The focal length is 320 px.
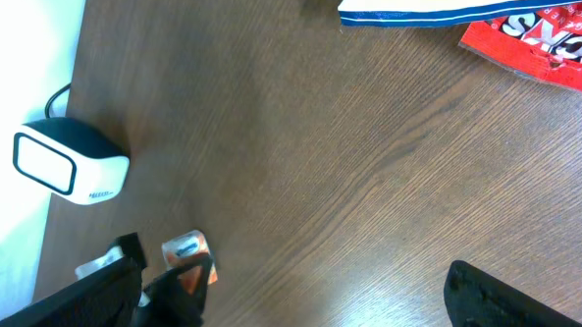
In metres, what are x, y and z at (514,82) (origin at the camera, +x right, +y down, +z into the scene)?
(0.169, -0.061, 0.237)

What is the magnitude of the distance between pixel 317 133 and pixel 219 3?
167mm

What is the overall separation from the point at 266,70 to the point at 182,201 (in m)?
0.226

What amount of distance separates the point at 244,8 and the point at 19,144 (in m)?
0.348

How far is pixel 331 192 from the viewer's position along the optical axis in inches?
13.13

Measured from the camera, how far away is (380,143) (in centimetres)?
29.5

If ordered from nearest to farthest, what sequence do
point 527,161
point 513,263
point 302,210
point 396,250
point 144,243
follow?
1. point 527,161
2. point 513,263
3. point 396,250
4. point 302,210
5. point 144,243

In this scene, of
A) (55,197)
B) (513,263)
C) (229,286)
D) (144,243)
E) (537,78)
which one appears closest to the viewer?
(537,78)

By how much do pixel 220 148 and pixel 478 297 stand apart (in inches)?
13.10

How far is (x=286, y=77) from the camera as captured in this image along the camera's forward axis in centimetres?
31.6

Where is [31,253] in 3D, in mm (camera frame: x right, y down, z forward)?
(-553, 193, 676)

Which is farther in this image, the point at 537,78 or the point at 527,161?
the point at 527,161

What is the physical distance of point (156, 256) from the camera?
1.665ft

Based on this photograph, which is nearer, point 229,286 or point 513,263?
point 513,263

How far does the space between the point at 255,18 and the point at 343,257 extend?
267 millimetres

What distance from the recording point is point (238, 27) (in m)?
0.322

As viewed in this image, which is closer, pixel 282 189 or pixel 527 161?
pixel 527 161

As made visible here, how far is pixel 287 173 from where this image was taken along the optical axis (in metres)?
0.350

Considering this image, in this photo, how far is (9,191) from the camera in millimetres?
526

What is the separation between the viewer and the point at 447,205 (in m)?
0.286

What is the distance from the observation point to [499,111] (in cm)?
24.7

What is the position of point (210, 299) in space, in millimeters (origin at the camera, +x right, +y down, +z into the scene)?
(-121, 205, 481)

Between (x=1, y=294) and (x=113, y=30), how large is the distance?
0.675 meters
